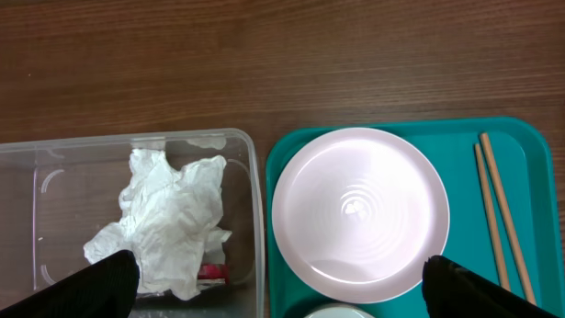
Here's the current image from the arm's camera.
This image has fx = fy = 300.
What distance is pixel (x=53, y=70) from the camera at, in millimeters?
393 millimeters

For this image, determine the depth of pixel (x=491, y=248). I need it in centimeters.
32.7 centimeters

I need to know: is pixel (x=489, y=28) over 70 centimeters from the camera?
No

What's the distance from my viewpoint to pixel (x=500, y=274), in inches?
12.6 inches

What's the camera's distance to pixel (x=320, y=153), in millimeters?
335 millimeters

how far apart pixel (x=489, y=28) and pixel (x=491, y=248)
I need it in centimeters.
25.3 centimeters

